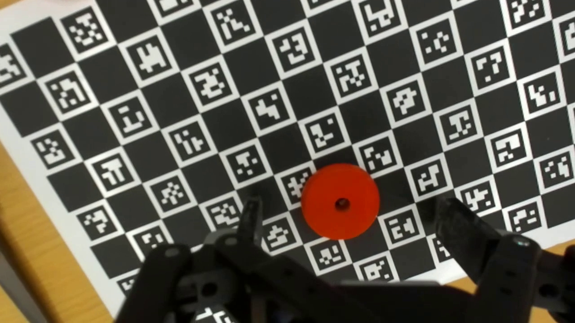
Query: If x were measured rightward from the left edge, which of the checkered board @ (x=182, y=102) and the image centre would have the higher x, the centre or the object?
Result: the centre
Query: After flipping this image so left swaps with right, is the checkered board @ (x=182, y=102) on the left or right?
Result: right
